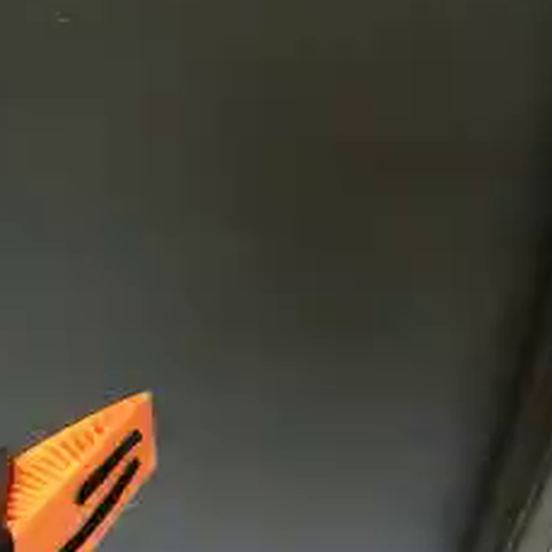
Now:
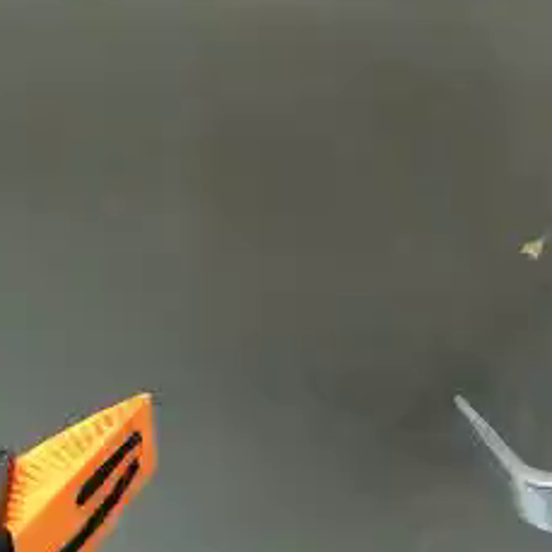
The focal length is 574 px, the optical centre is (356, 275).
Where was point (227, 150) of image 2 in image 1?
out of view
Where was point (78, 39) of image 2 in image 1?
out of view
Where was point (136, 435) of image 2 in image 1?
on the gripper
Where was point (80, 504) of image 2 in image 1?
on the gripper
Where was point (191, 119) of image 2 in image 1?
out of view
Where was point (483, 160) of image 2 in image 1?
out of view
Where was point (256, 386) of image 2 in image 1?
out of view
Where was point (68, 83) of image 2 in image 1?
out of view
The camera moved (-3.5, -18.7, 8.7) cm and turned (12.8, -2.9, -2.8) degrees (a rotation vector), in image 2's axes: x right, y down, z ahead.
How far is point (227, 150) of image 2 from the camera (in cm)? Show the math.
In image 1: out of view, so can't triangulate
Depth ~ 20.1 cm
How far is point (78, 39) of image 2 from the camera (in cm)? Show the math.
In image 1: out of view, so can't triangulate
Depth ~ 18.8 cm
